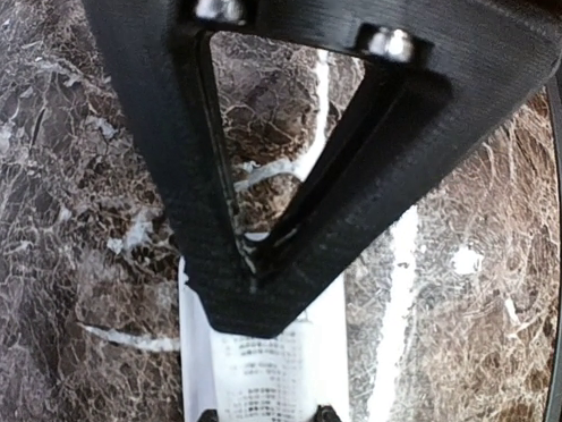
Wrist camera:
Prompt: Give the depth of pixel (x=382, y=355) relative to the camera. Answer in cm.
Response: The camera is 12.2 cm from pixel (x=382, y=355).

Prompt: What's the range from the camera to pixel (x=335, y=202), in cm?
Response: 6.5 cm or so.

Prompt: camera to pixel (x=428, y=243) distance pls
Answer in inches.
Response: Its depth is about 5.3 in.

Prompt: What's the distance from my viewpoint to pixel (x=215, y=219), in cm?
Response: 6.3 cm or so.

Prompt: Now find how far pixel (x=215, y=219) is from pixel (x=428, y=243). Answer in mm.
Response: approx 96 mm

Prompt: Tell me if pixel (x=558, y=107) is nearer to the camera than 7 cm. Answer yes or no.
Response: No

